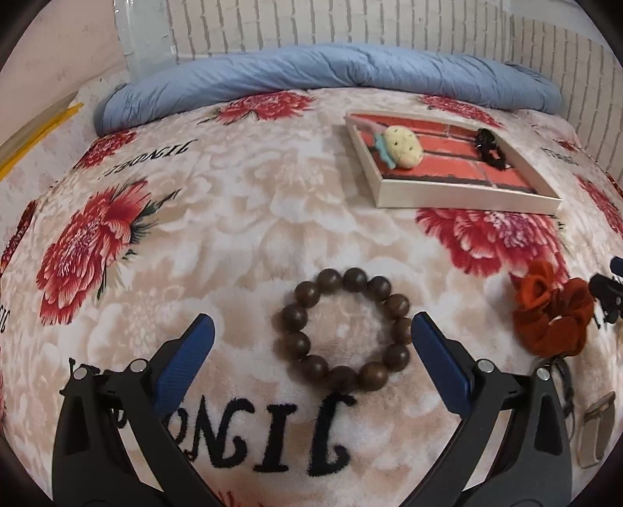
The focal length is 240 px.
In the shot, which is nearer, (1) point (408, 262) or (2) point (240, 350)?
(2) point (240, 350)

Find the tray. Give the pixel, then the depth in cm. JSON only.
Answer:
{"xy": [459, 200], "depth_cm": 22.6}

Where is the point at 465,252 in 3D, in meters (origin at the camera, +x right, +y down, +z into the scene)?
(0.149, 0.004, 0.198)

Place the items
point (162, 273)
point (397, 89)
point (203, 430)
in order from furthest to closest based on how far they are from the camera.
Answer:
point (397, 89)
point (162, 273)
point (203, 430)

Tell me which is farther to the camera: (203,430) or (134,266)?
(134,266)

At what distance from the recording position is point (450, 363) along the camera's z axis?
6.9cm

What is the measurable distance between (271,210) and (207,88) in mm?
608

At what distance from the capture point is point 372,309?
169 mm

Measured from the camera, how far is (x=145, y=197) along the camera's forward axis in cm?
28.0

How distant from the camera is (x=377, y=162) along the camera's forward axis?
0.969 ft

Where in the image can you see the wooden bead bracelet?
[344, 330]

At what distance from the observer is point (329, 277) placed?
0.17 meters

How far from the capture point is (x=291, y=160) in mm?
304

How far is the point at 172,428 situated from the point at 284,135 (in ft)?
1.34

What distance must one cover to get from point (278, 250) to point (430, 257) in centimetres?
13.6

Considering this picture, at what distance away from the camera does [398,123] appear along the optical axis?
37.9cm

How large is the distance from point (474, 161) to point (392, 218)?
242 millimetres

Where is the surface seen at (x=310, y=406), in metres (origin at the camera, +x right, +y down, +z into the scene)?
(-0.001, 0.098, 0.126)

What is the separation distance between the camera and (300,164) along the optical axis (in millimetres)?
297
